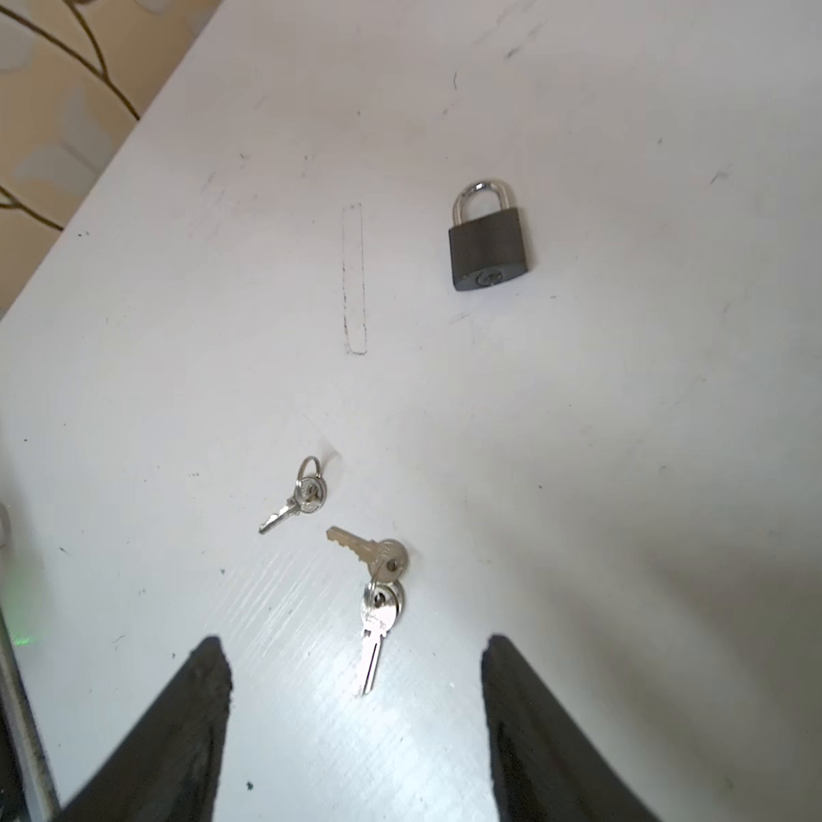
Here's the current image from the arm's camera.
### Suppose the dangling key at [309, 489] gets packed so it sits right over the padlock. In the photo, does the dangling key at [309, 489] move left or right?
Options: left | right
right

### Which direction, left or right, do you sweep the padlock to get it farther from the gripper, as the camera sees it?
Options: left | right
right

